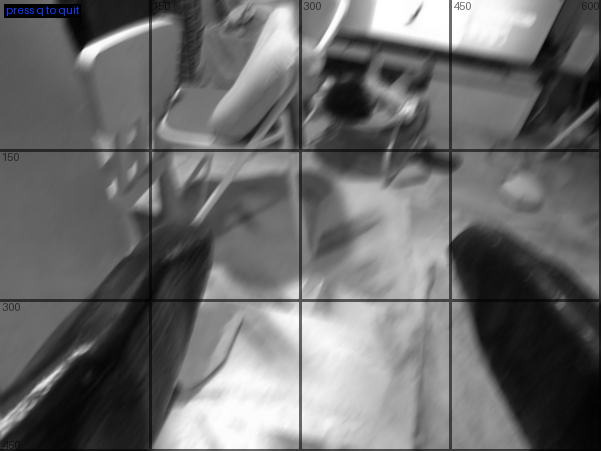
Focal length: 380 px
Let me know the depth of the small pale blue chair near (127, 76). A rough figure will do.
about 77 cm
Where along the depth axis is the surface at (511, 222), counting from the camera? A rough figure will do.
about 148 cm
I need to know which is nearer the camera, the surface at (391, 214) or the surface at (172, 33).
the surface at (172, 33)
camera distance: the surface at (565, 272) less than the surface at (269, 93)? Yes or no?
yes
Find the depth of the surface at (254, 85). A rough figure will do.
about 79 cm
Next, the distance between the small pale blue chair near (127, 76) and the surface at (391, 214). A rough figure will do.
about 99 cm
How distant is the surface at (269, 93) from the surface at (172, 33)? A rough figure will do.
about 33 cm
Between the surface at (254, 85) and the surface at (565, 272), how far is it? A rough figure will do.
about 79 cm
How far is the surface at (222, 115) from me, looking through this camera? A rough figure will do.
about 85 cm
